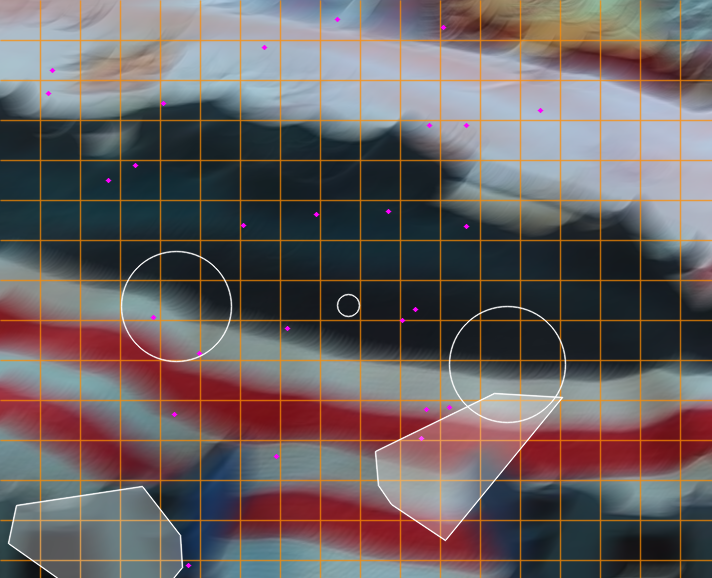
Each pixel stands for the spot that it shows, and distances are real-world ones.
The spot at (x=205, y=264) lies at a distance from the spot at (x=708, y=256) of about 0.242 metres.
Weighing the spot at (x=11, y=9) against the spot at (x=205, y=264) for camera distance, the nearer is the spot at (x=205, y=264).
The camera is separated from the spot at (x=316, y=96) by 0.347 metres.
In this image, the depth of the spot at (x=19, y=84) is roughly 0.330 metres.
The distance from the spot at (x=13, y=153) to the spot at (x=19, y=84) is 0.105 metres.
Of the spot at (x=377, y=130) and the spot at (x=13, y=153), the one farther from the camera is the spot at (x=377, y=130).
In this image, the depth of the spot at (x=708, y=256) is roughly 0.288 metres.
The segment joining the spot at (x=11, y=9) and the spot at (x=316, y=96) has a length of 0.276 metres.
